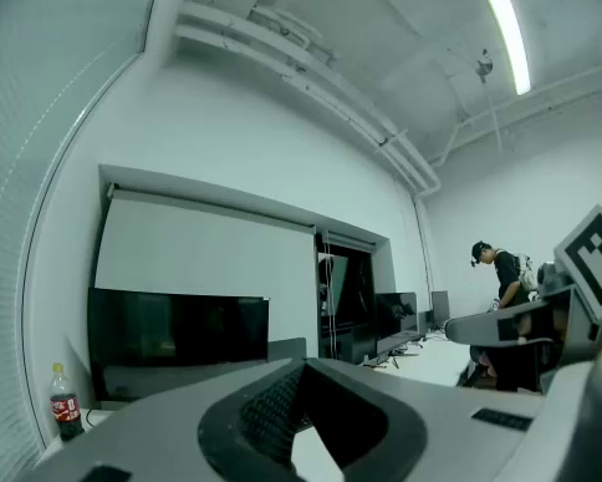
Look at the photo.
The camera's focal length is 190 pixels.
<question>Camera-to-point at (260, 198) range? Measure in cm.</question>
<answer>Roughly 114 cm.</answer>
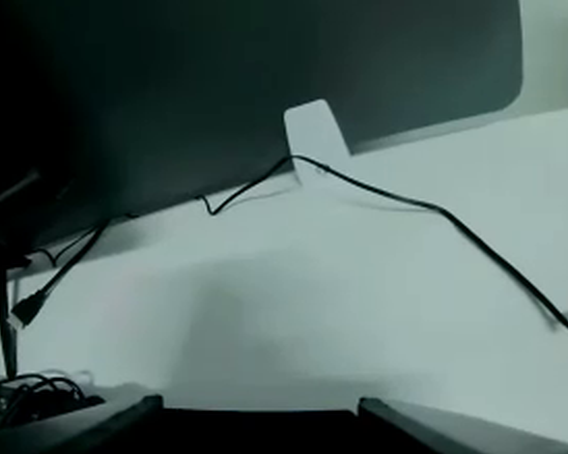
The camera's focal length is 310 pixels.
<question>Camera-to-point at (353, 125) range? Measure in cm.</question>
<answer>Roughly 23 cm.</answer>
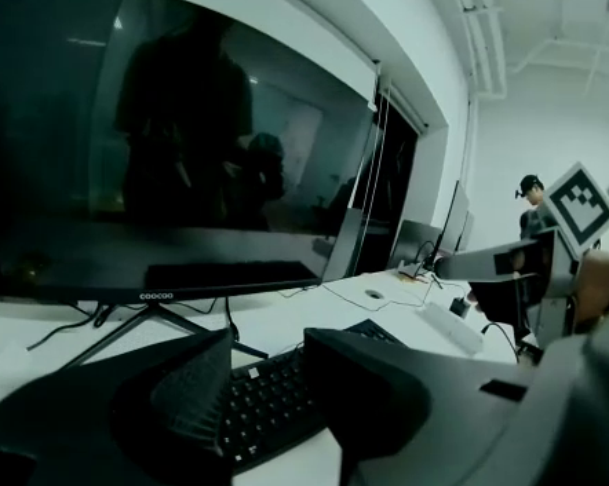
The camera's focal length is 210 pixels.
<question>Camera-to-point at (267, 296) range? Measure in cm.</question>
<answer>Roughly 53 cm.</answer>
